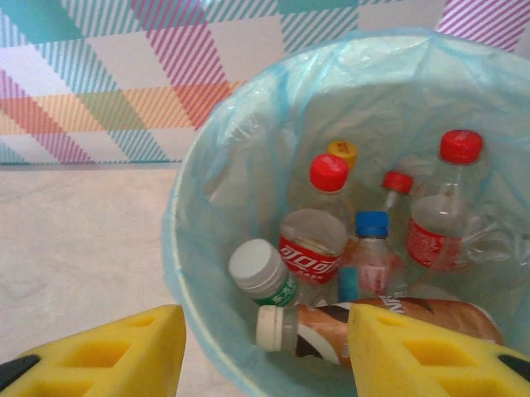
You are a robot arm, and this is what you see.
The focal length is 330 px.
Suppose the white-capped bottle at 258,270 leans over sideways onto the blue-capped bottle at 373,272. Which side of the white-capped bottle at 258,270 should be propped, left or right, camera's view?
Right
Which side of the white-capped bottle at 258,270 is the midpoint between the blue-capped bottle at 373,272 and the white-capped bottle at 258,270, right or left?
Right
